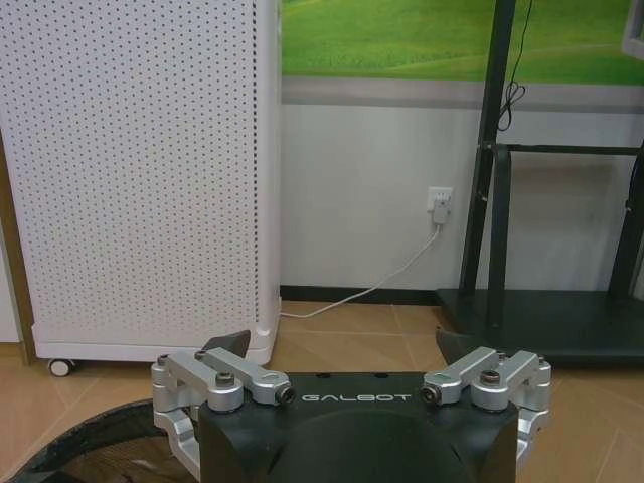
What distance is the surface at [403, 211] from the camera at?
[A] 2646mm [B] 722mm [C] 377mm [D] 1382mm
[D]
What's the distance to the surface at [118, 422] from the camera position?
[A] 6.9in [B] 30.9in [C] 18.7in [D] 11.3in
[C]
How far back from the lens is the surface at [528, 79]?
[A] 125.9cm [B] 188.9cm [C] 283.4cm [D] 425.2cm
[A]
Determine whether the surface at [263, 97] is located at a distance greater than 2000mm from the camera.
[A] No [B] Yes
[A]
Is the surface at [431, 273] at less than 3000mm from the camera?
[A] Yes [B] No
[A]
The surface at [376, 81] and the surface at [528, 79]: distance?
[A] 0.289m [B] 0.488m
[B]
